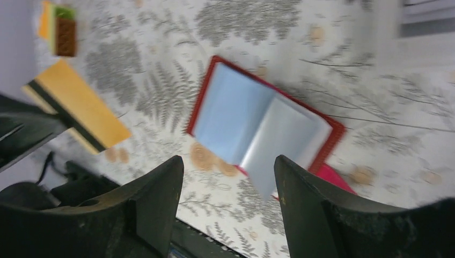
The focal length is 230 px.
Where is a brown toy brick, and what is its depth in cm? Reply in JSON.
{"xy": [65, 25], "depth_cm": 38.7}
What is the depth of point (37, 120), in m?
0.21
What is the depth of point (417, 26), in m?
0.17
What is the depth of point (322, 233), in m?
0.07
